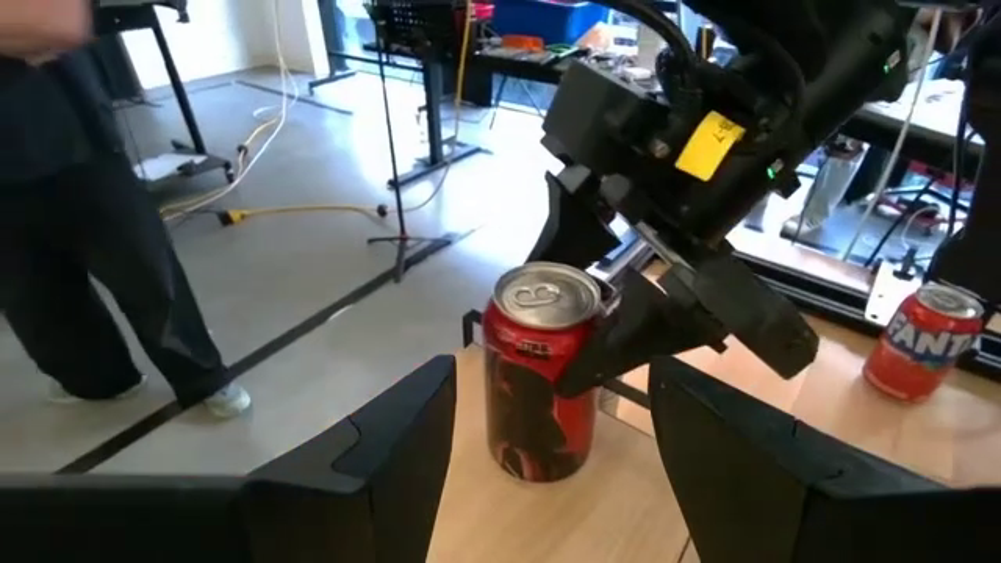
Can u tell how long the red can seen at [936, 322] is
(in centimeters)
12.7cm

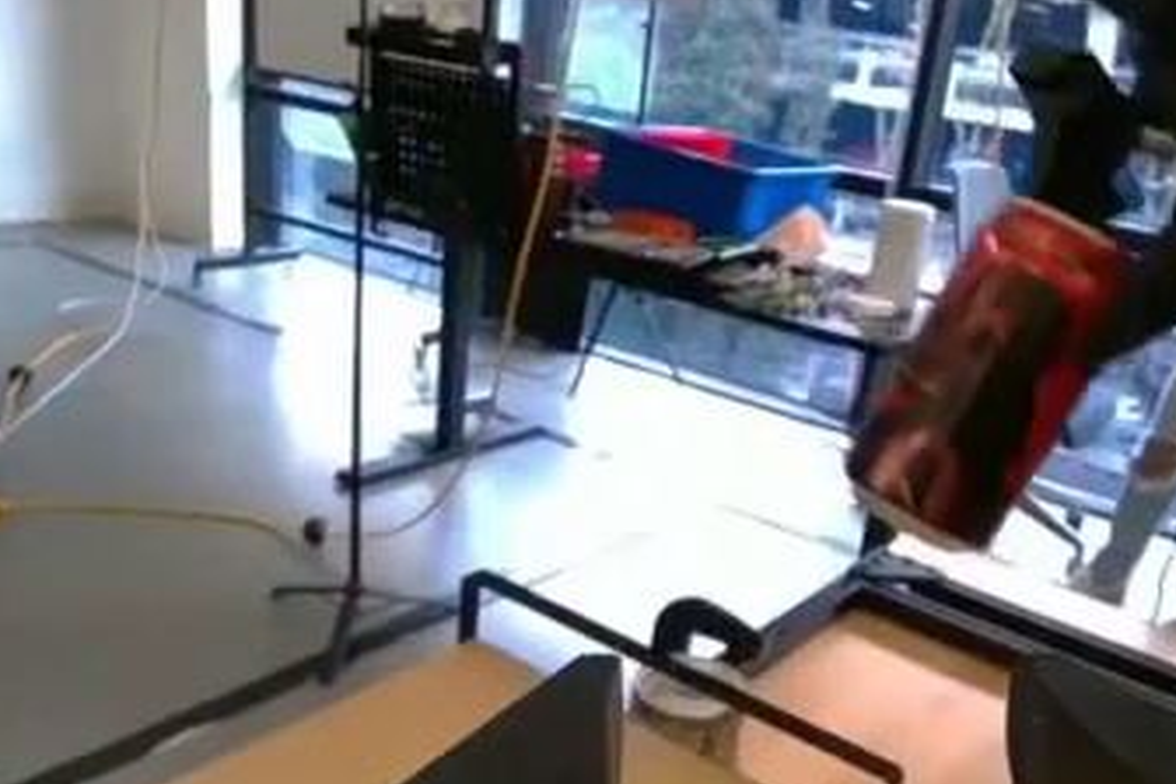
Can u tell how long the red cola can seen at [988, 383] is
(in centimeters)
12.1cm

